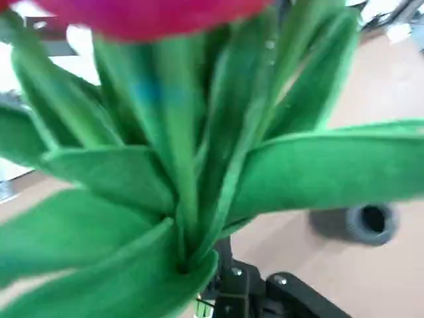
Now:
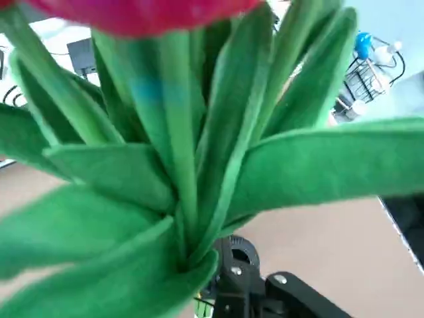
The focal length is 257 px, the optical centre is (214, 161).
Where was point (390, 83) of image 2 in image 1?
out of view
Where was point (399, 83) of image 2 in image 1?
out of view
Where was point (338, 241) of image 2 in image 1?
out of view
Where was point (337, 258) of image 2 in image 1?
out of view
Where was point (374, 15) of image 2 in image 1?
out of view
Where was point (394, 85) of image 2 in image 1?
out of view
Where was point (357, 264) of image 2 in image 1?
out of view
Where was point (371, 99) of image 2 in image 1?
out of view
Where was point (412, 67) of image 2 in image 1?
out of view
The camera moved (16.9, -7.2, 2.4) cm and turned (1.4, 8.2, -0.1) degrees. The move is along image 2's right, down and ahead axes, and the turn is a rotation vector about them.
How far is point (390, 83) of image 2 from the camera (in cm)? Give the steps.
Same point in image 1: out of view, so can't triangulate
Estimated depth ≈ 183.3 cm
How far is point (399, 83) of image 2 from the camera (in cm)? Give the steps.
Same point in image 1: out of view, so can't triangulate
Estimated depth ≈ 187.1 cm
